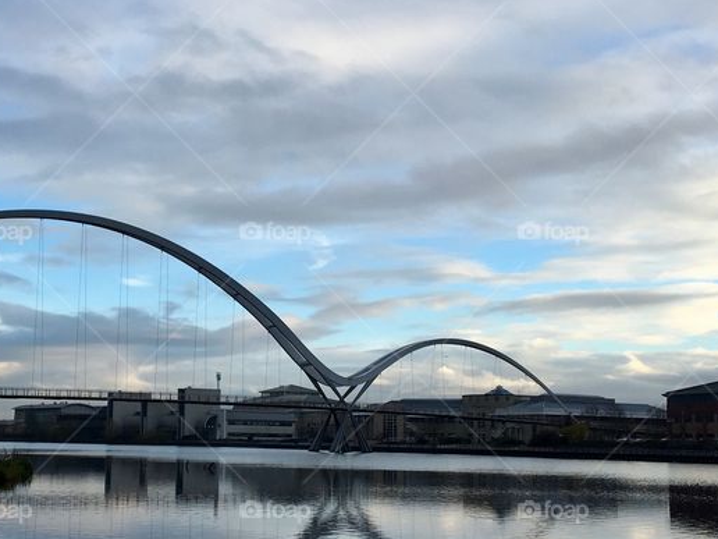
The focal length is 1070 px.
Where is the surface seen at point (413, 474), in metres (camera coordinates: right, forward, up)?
(3.91, 77.18, -14.82)

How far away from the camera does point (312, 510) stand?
3973 cm

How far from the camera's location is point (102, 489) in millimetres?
48469

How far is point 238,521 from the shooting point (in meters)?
33.3

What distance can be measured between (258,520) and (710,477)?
53.6 metres

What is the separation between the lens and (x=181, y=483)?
56280 millimetres

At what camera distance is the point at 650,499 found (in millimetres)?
50913

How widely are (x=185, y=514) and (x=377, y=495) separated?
53.5ft

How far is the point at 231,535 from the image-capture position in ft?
94.5

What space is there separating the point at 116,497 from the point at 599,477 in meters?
45.5

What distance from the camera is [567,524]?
117ft

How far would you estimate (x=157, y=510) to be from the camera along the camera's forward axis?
37195mm

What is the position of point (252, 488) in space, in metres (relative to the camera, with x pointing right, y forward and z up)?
(-5.47, 54.02, -11.24)

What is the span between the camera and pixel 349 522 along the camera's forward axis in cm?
3451

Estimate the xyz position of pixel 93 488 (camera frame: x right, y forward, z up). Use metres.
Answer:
(-12.61, 49.40, -10.43)
